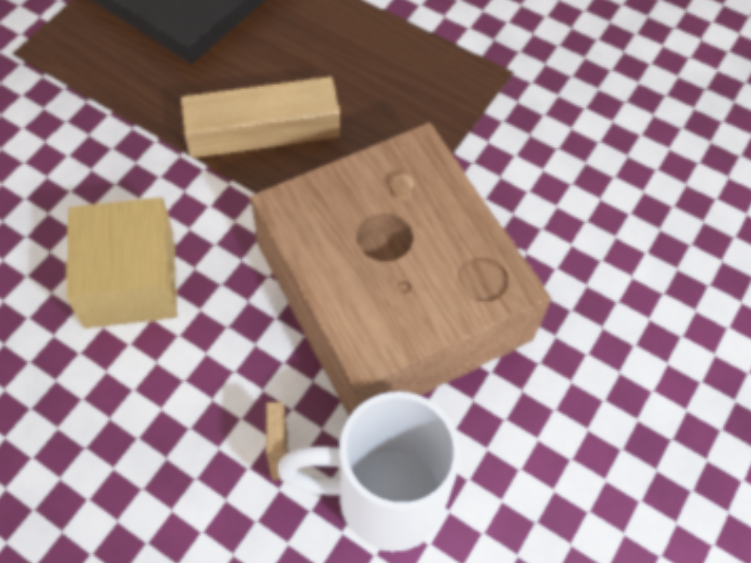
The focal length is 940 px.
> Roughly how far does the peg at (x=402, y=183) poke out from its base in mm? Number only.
8
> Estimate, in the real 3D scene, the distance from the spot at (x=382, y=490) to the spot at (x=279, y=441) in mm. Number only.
84
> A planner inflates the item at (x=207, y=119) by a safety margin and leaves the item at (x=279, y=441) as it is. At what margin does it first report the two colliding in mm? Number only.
230
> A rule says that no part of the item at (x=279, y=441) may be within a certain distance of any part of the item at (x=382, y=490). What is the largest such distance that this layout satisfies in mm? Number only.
5
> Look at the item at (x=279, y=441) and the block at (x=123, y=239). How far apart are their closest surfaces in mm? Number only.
110
